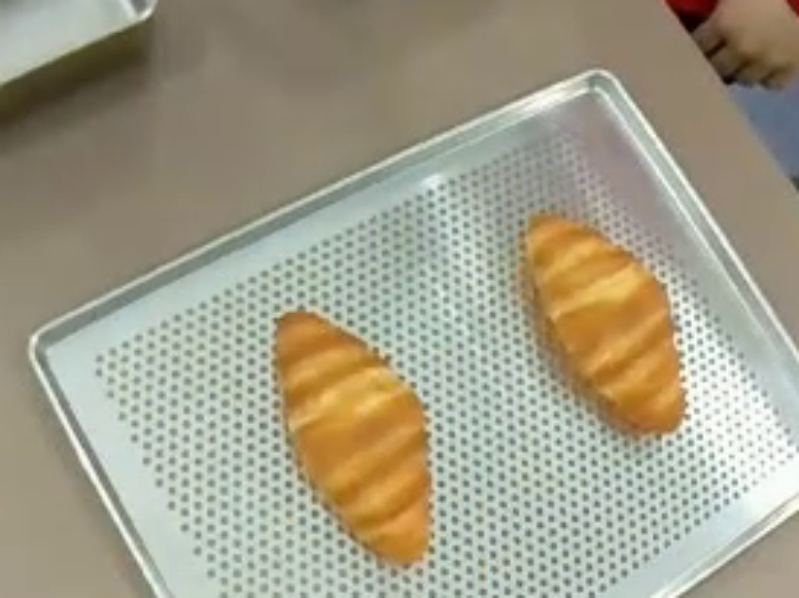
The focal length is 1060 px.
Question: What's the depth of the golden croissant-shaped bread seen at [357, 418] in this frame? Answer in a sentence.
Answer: From the lens, the golden croissant-shaped bread seen at [357, 418] is about 53.5 cm away.

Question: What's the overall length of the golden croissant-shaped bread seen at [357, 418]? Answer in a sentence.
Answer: Measured along its longest side, the golden croissant-shaped bread seen at [357, 418] is about 12.3 cm.

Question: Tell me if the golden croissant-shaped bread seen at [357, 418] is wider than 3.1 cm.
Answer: yes

